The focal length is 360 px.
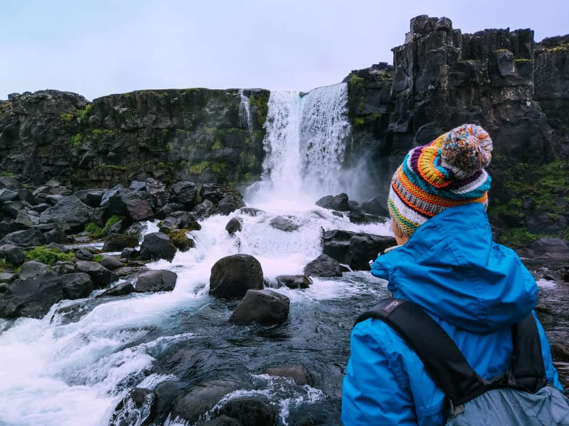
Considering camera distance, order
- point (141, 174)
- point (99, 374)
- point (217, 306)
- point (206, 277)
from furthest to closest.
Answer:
point (141, 174), point (206, 277), point (217, 306), point (99, 374)

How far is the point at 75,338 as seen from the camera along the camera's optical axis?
7395 millimetres

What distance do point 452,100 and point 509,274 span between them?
22734mm

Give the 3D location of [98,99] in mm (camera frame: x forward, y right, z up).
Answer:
(33594, -17291, 10565)

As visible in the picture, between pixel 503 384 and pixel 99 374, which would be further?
pixel 99 374

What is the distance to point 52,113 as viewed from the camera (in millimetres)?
35281

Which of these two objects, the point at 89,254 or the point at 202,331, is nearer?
the point at 202,331

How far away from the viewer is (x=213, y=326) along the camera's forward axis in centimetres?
806

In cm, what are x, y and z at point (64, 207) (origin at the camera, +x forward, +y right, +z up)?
(1994, -1215, 30)

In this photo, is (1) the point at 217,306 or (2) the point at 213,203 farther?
(2) the point at 213,203

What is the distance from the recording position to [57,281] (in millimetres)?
9305

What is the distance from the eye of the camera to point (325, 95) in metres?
28.5

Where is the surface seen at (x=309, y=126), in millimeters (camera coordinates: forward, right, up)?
(28734, 2016, 6863)

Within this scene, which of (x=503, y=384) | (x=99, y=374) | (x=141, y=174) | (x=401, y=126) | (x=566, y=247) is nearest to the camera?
(x=503, y=384)

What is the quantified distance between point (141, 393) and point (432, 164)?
206 inches

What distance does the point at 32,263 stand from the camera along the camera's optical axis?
9.95 metres

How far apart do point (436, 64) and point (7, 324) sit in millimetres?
22531

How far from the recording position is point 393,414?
1448mm

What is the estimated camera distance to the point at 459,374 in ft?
4.74

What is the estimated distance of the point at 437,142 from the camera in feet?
5.81

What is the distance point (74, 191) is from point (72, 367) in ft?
105

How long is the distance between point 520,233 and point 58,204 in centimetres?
2644

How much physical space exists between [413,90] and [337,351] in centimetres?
1963
